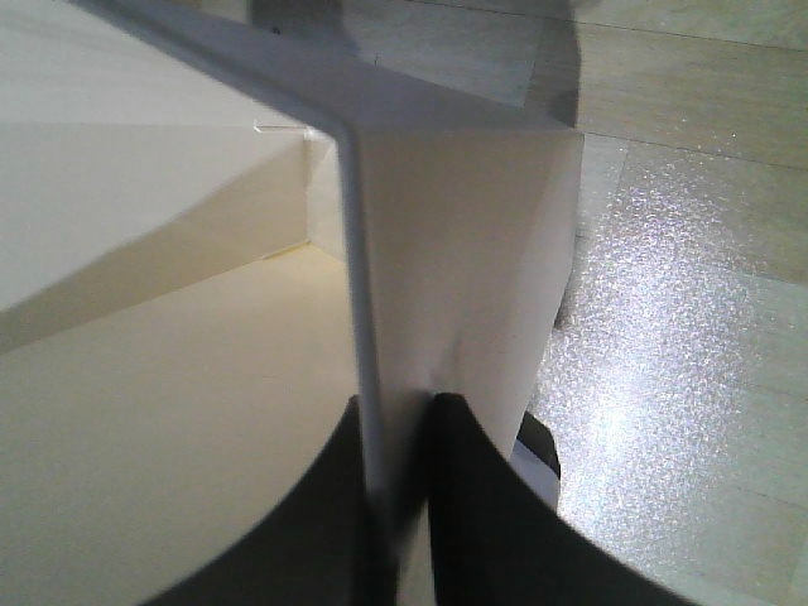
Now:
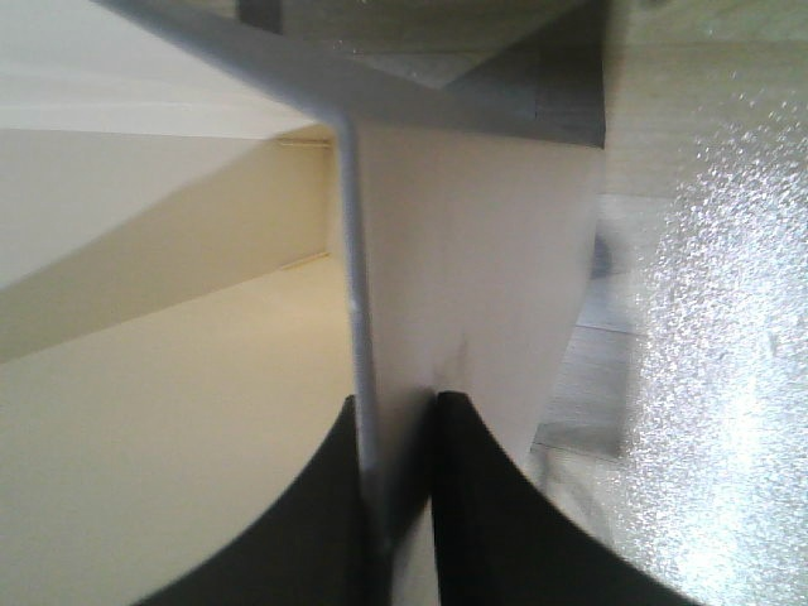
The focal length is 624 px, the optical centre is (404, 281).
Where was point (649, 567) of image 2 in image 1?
[570, 426]
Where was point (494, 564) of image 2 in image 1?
on the gripper
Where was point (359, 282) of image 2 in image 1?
moved
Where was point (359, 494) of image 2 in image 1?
on the gripper
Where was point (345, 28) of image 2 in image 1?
out of view
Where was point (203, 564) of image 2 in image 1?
on the gripper
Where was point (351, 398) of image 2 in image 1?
on the gripper
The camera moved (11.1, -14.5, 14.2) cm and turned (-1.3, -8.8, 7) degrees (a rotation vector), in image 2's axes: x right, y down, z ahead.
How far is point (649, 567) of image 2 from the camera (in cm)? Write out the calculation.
Same point in image 1: (570, 426)
Lens distortion: small
With the camera's turn undone = (570, 426) rotated by (1.3, 8.8, -7) degrees = (693, 391)
Parallax in y = 391 - 567 = -176 px
Pixels from centre = 391 - 281 = 110 px
Depth = (focal length * move down - pixels from centre * move ahead) / parallax = (624 * (-14.5) - 110 * 14.2) / (-176) = (-9048 - 1562) / (-176) = -10610 / (-176) = 60.3 cm
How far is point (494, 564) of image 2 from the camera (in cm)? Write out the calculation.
Same point in image 1: it moves with the camera, so can't triangulate
Depth by eye: about 6.5 cm
